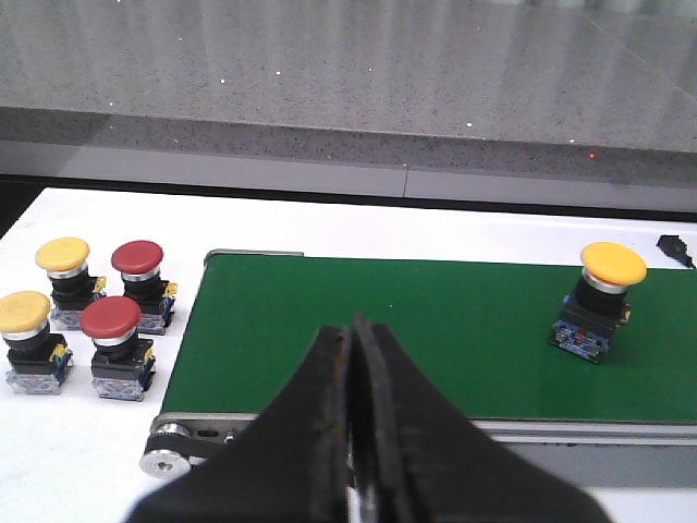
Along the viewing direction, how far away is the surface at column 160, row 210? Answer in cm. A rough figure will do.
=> 59 cm
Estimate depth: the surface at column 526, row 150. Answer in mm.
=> 577 mm
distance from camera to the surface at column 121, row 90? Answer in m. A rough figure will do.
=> 0.61 m
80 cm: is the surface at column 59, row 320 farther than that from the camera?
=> Nope
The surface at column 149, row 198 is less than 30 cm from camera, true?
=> Nope
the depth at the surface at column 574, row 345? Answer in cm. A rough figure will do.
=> 36 cm
